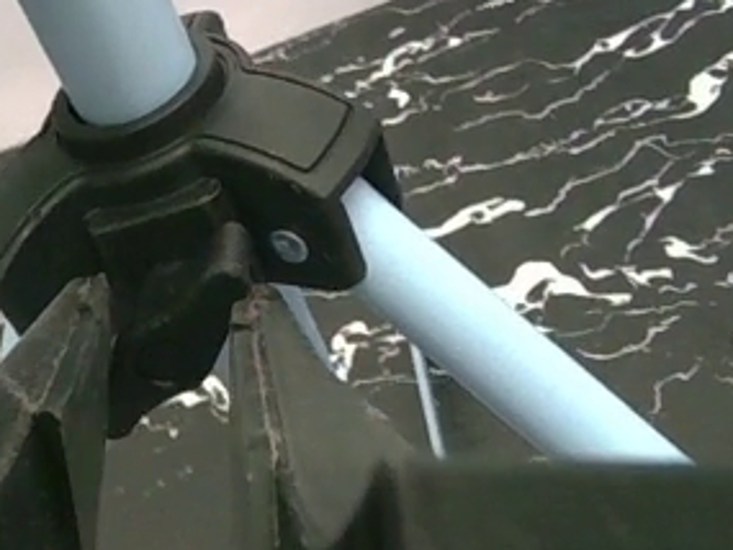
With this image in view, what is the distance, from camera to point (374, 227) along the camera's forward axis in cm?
15.7

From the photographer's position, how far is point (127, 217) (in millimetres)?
145

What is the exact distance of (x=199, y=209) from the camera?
0.473 feet

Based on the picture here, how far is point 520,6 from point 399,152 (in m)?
0.13

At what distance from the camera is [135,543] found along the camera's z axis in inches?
17.25

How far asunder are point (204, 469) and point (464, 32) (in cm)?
29.5

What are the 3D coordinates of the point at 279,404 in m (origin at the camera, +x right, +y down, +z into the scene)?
(-0.008, 0.011, 0.101)

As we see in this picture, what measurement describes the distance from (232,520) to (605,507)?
0.41m

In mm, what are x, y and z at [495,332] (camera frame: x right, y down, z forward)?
(18, 8, 169)

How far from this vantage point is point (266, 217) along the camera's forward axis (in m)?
0.15

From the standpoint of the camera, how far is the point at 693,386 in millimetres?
425

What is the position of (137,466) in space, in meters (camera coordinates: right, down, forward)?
(-0.097, 0.079, 0.465)

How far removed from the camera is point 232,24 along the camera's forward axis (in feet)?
2.21

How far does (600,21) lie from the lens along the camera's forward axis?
0.59 meters

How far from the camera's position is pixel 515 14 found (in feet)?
2.03

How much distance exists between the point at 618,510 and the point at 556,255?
1.503 ft
